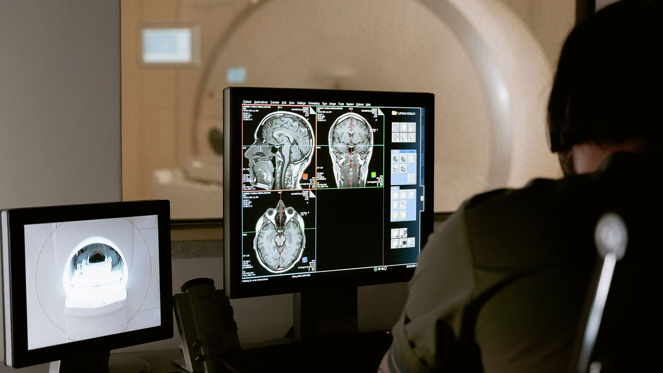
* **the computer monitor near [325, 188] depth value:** 1.56 m
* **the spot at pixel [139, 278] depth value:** 1.46 m
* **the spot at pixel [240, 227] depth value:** 1.49 m
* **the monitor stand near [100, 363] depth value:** 1.45 m
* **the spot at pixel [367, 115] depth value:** 1.58 m
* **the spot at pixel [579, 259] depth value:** 0.91 m
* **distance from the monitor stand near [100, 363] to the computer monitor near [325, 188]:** 0.52 m
